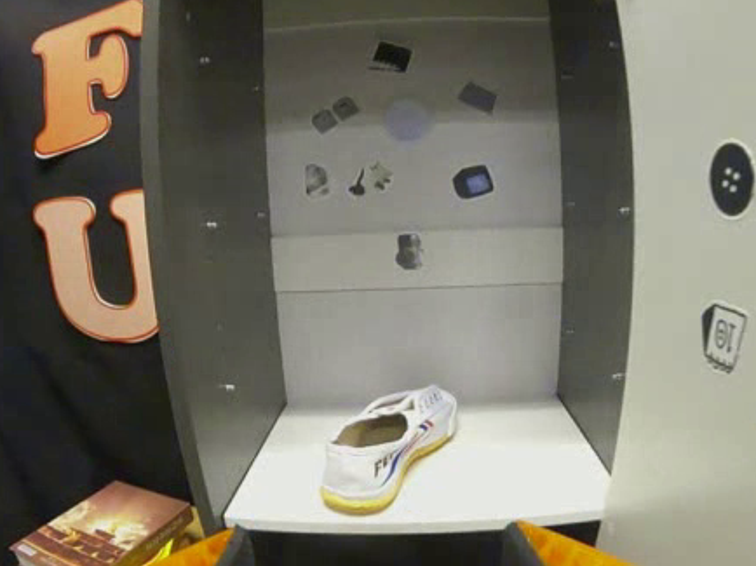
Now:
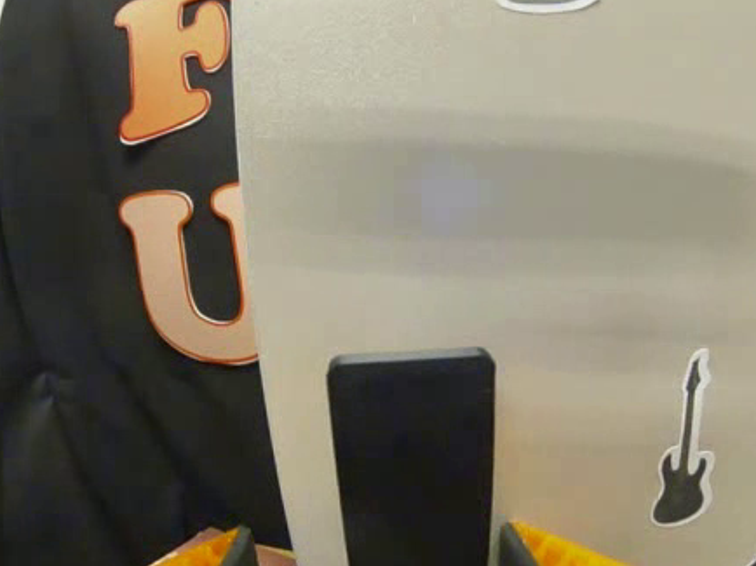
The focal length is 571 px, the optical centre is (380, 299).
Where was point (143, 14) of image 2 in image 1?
[56, 44]
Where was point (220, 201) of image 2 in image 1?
[118, 205]
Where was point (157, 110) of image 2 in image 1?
[66, 129]
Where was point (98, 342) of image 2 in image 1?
[15, 328]
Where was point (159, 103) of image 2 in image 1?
[68, 123]
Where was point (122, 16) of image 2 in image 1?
[39, 44]
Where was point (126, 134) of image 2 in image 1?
[40, 149]
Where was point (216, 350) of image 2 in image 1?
[115, 331]
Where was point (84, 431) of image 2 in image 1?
[5, 407]
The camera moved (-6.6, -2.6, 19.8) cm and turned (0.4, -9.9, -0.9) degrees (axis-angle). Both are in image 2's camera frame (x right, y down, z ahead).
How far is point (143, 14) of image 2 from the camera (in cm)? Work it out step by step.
In image 1: (56, 44)
Lens distortion: too large to triangulate
Depth by eye ≈ 84.2 cm
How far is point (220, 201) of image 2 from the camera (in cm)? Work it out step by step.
In image 1: (118, 205)
Lens distortion: too large to triangulate
Depth by eye ≈ 85.8 cm
